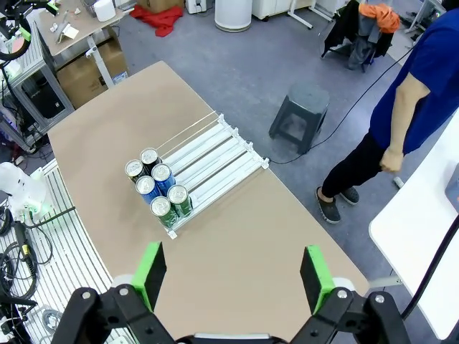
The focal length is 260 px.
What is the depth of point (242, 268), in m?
0.698
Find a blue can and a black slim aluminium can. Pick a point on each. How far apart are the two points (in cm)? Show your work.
Blue can: pixel (161, 173), depth ≈ 66.0 cm
Black slim aluminium can: pixel (150, 159), depth ≈ 69.3 cm
Offset across the image ≈ 5.7 cm
Depth offset = 69.3 - 66.0 = 3.3 cm
Distance = sqrt(offset across the image^2 + depth offset^2) = sqrt(5.7^2 + 3.3^2) = 6.6 cm
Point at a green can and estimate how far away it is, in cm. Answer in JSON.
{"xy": [161, 209], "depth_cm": 62.0}
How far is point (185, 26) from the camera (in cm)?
248.3
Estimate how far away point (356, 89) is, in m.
2.166
